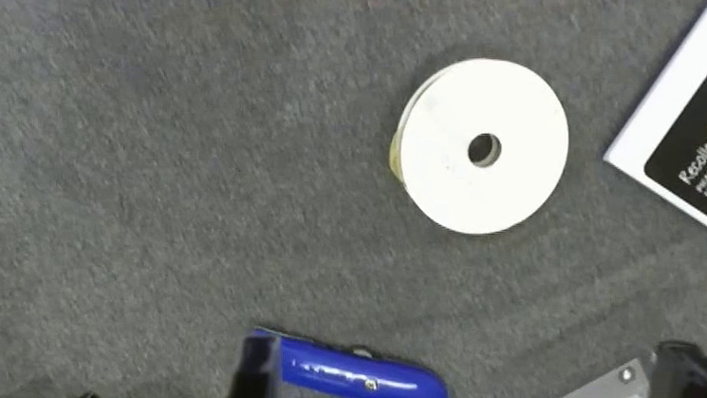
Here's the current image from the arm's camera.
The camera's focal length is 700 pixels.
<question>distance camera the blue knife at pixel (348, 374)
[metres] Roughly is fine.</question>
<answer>The range from the camera to the blue knife at pixel (348, 374) is 0.47 metres.</answer>
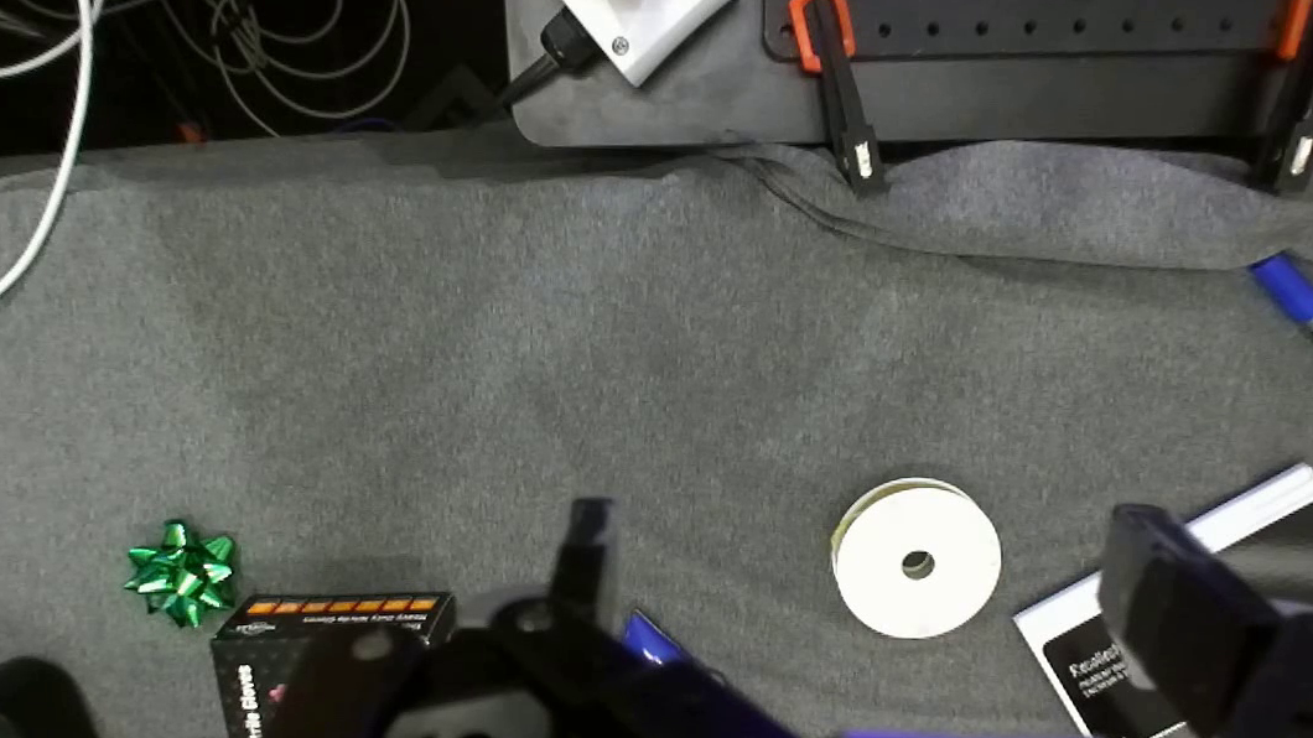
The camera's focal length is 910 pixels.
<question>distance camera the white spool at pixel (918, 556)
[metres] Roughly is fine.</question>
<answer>The range from the camera to the white spool at pixel (918, 556) is 0.57 metres.</answer>
